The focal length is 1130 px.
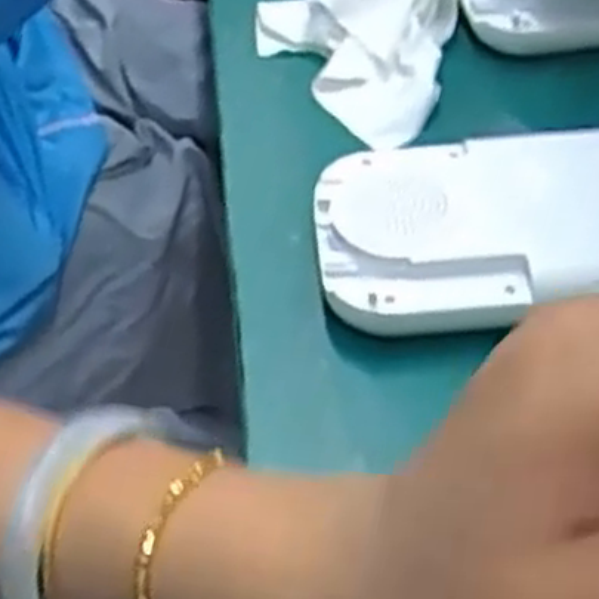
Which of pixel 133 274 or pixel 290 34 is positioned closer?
pixel 290 34

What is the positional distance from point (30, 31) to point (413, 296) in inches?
19.34

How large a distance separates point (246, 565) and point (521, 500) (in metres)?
0.073

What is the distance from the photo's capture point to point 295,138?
0.505m

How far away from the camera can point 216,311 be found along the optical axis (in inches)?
32.94

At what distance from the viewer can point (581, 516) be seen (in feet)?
0.632

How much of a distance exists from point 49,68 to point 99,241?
0.449 feet

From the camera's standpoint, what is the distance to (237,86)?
0.558 metres

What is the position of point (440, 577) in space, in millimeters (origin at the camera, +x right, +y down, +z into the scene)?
(26, 51, 207)

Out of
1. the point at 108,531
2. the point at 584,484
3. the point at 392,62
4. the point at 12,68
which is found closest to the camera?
the point at 584,484

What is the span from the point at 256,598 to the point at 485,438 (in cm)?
6.9

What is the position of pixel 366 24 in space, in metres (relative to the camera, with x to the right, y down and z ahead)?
(0.032, -0.132, 0.539)

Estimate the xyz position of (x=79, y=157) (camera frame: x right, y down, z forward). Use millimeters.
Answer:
(-149, -97, 781)

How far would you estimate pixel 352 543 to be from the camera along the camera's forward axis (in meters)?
0.228

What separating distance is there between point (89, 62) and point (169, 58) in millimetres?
71

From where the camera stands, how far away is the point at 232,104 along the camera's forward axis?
1.800ft

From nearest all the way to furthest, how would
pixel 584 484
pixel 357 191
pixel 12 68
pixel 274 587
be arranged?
pixel 584 484 < pixel 274 587 < pixel 357 191 < pixel 12 68

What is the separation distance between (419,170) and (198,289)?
1.271 ft

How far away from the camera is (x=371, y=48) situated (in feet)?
1.760

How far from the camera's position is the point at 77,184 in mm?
773

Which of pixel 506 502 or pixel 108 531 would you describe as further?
pixel 108 531

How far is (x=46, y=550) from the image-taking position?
0.269 m
